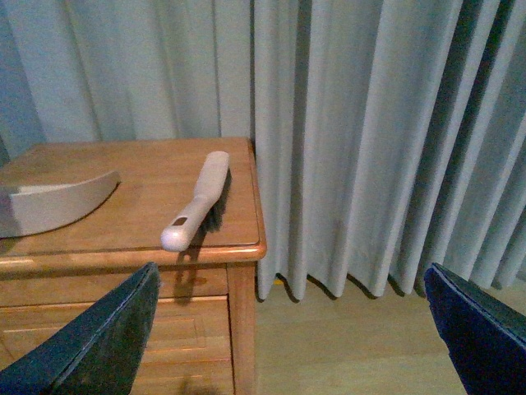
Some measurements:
To get to the light wooden nightstand at (55, 271) in this view, which way must the brush at (203, 211) slide, left or right?
left
On screen, must the brush at (203, 211) move down or up to reach the light wooden nightstand at (55, 271)?
down
